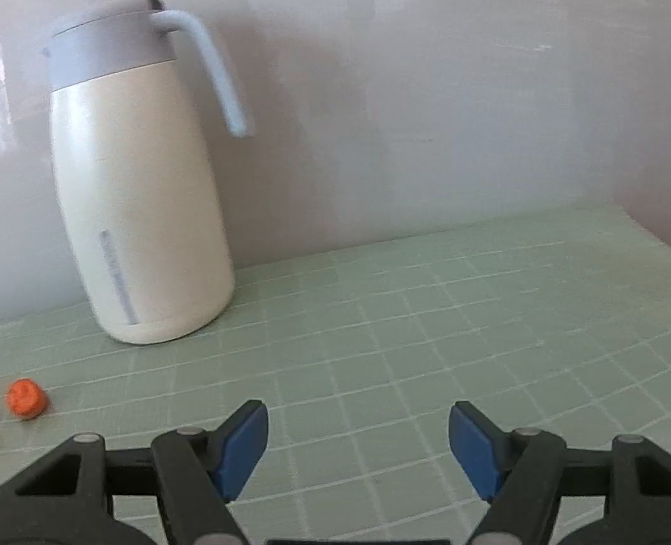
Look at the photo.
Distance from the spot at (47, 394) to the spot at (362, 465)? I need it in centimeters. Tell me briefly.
The distance separating the spot at (362, 465) and the spot at (47, 394) is roughly 24.8 centimeters.
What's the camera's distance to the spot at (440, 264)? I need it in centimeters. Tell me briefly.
The distance between the lens and the spot at (440, 264) is 42.5 centimeters.
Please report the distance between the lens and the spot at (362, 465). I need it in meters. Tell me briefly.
The range from the camera to the spot at (362, 465) is 0.237 meters.
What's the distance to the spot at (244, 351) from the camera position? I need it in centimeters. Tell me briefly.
From the lens, the spot at (244, 351) is about 33.9 centimeters away.
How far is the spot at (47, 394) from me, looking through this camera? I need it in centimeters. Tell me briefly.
Measured from the camera, the spot at (47, 394) is 30.9 centimeters away.
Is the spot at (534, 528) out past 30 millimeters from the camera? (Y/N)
Y
